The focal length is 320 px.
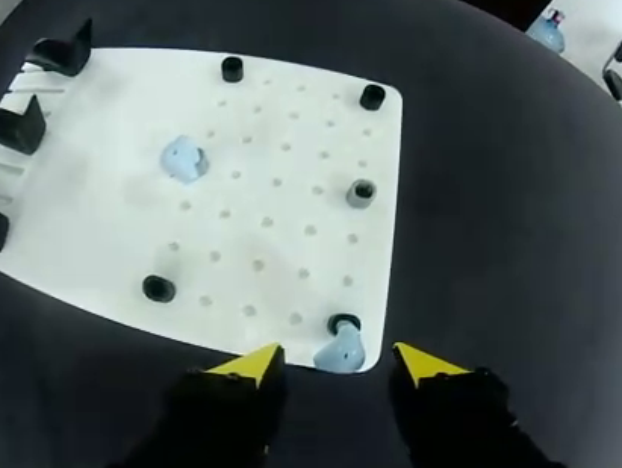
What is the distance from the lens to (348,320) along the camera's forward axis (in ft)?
0.422

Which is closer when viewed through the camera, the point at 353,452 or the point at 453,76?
the point at 353,452

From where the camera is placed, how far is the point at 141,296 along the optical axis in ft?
0.424

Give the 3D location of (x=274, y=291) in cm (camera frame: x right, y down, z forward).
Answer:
(-1.6, 2.5, 13.8)

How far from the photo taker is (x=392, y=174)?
0.162m

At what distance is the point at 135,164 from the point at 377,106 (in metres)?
0.135

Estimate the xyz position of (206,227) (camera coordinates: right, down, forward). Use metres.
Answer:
(-0.048, -0.003, 0.141)

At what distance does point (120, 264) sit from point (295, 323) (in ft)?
0.285

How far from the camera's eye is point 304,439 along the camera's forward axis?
0.409ft

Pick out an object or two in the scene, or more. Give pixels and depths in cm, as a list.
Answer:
- pale blue earbud [338,355]: 10.2 cm

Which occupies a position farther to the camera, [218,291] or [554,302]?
[554,302]

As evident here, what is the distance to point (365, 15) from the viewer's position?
0.673ft

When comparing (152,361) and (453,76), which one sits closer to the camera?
(152,361)

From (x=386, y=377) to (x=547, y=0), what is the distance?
155.1 centimetres

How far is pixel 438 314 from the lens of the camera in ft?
0.489

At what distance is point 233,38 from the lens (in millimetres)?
181

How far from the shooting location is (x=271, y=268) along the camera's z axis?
0.140m

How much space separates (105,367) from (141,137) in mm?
117
